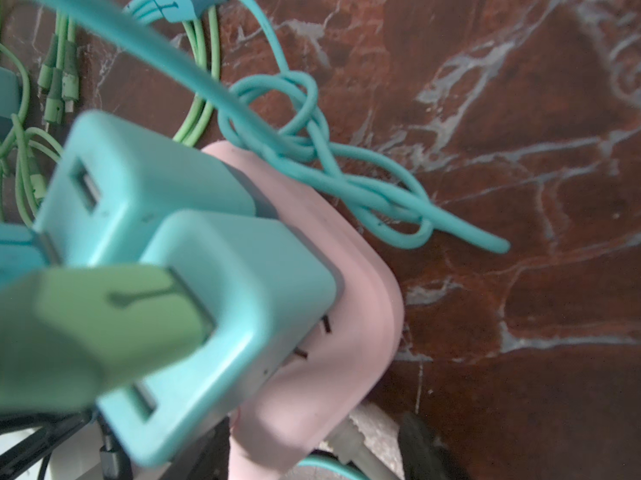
Against the pink power strip at (288,417), is the green-cabled plug at (70,58) positioned right or left in this shot? Answer in JSON.
Answer: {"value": "left"}
For reaching the green-cabled plug at (70,58), does the pink power strip at (288,417) go up or down in the picture? Answer in JSON.
Answer: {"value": "up"}
Depth relative to the camera, the pink power strip at (288,417) vs the green-cabled plug at (70,58): closer or farther? Answer in JSON.
Answer: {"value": "closer"}
